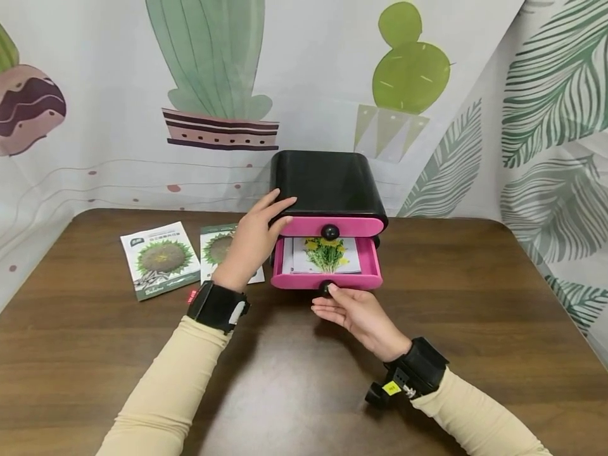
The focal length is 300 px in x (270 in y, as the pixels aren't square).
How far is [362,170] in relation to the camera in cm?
54.6

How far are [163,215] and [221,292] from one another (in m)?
0.414

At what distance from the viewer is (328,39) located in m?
0.425

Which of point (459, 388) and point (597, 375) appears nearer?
point (459, 388)

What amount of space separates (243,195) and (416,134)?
14.98 inches

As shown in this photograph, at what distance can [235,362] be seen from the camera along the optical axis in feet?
1.569

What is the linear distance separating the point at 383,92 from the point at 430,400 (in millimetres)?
500

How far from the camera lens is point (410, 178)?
0.631 meters

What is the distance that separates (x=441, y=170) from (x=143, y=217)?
653 millimetres

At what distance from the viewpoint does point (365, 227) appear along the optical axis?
48.5 cm

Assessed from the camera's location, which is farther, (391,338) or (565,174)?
(565,174)

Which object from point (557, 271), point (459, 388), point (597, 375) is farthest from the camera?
point (557, 271)

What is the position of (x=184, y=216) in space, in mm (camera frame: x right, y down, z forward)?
(-265, -29, 701)

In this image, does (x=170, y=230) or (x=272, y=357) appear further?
(x=170, y=230)

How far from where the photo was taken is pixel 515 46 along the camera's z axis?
42.6 cm

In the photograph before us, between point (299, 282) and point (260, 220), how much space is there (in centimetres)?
12.8

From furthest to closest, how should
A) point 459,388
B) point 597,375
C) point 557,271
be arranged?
1. point 557,271
2. point 597,375
3. point 459,388

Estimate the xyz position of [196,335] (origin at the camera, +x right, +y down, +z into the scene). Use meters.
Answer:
(-0.122, 0.136, 0.358)

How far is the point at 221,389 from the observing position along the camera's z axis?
45.2cm

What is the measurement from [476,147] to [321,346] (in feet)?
1.703

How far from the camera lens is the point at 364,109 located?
517 millimetres

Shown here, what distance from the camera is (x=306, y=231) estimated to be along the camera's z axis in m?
0.491

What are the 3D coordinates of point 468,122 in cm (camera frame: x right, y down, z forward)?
(30.3, -21.7, 53.8)
